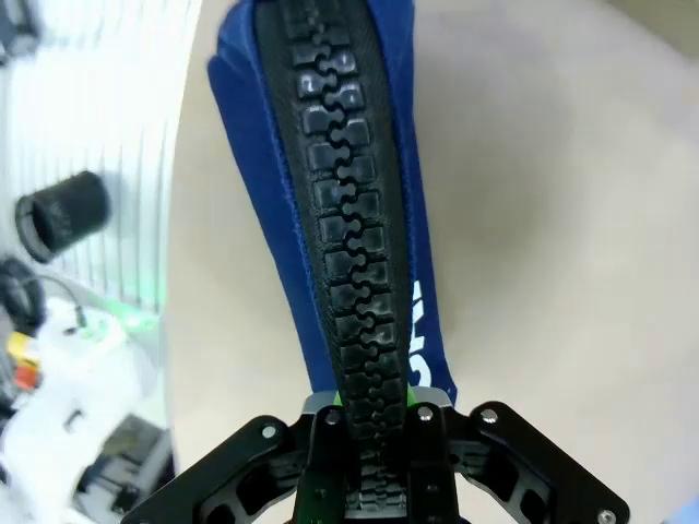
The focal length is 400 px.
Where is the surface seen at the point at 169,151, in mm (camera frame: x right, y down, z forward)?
(-188, -124, 374)

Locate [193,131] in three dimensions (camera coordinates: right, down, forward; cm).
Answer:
(-9.2, -8.1, 21.3)

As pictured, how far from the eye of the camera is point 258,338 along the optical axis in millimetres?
273

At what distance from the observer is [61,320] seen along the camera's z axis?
0.455 metres

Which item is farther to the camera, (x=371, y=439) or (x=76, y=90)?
(x=76, y=90)

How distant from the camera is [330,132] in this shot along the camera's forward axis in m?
0.069

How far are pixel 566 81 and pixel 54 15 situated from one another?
54.3 centimetres

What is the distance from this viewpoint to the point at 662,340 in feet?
0.698

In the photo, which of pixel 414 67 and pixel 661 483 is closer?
pixel 414 67

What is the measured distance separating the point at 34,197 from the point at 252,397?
0.312 meters

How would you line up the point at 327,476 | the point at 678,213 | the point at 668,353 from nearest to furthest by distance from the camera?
the point at 327,476, the point at 678,213, the point at 668,353

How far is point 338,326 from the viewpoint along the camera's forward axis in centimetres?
8.5

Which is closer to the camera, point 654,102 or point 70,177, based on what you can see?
point 654,102

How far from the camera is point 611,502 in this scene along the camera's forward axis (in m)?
0.064

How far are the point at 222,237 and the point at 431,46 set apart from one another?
0.165 meters

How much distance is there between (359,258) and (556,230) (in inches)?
6.53

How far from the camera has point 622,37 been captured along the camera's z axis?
5.68 inches

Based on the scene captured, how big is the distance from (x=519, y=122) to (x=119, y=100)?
1.299ft

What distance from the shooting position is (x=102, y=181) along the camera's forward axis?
1.324 ft

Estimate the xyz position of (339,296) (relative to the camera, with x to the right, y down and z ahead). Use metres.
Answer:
(-0.002, 0.005, 0.081)

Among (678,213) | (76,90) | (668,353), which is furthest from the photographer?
(76,90)

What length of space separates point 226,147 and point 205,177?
24mm

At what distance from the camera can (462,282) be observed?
0.224 metres
